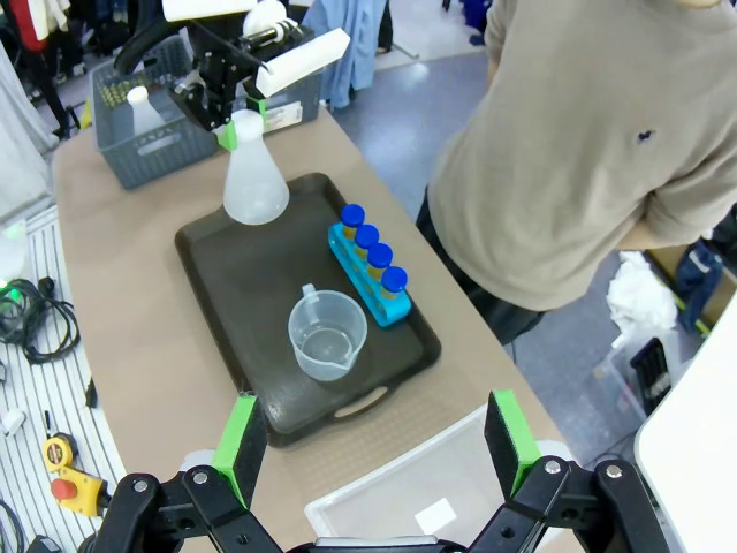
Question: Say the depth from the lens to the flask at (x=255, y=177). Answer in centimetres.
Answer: Approx. 45.3 cm.

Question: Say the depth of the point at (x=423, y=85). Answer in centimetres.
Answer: Approx. 229.6 cm.

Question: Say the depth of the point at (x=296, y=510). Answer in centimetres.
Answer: Approx. 50.2 cm.

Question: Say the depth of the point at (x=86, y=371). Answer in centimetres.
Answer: Approx. 66.5 cm.

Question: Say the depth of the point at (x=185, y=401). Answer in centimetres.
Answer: Approx. 55.1 cm.

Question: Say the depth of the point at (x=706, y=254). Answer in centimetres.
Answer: Approx. 151.7 cm.

